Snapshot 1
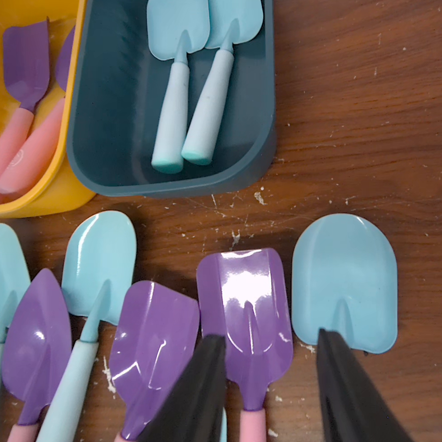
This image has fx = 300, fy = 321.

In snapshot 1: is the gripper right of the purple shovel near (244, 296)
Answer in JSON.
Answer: {"result": true}
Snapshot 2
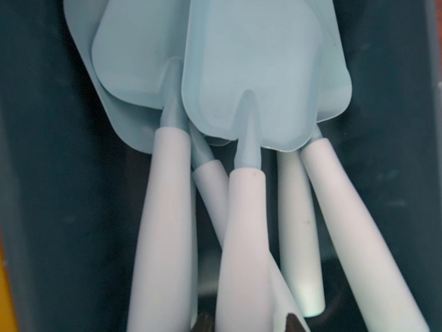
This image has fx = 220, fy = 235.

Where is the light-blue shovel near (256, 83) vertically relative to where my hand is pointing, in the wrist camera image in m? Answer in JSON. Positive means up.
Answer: {"up_m": 0.081}
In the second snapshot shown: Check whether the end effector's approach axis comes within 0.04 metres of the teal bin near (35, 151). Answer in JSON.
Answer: {"result": false}
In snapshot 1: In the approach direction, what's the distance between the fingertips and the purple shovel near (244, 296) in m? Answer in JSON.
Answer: {"result_m": 0.104}
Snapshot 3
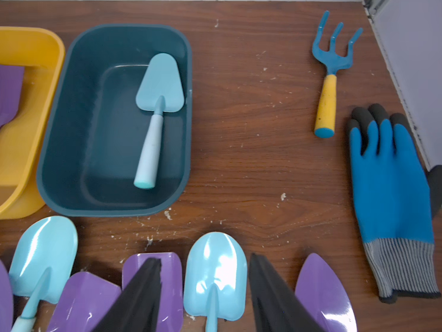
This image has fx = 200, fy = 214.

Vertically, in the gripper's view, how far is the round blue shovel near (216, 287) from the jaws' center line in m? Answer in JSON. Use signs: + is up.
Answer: {"up_m": -0.150}
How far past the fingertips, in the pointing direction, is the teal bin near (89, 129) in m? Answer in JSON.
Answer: {"result_m": 0.220}
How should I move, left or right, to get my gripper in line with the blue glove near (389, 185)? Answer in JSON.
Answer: {"result": "right"}
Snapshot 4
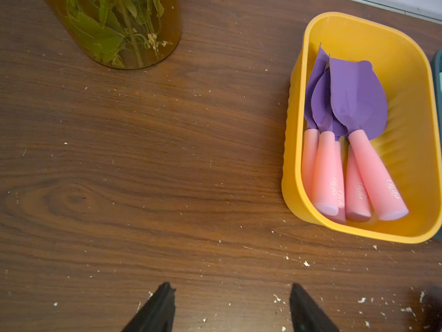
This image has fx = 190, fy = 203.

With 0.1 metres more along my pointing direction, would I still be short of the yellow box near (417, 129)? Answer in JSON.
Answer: {"result": true}
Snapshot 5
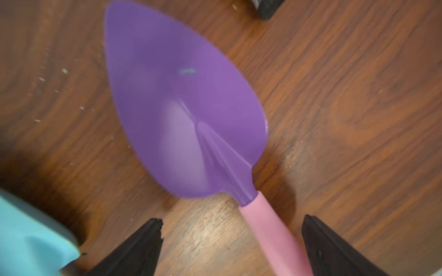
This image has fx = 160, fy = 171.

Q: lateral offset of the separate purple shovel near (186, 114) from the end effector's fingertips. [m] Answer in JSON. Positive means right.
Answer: {"right_m": -0.030}
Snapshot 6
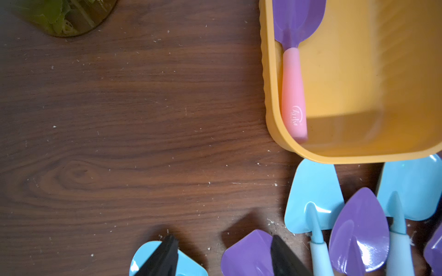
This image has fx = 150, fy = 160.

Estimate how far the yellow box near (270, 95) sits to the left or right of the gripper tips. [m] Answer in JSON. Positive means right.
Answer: {"right_m": 0.043}
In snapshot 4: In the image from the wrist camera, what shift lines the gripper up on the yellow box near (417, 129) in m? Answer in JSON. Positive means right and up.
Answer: {"right_m": 0.234, "up_m": 0.031}
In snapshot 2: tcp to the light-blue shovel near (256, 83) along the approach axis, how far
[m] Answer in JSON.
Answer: {"result_m": 0.064}
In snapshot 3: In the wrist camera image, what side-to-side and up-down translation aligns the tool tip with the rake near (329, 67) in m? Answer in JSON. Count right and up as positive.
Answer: {"right_m": 0.224, "up_m": 0.057}
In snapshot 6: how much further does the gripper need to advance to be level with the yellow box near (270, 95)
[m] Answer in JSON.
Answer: {"result_m": 0.075}
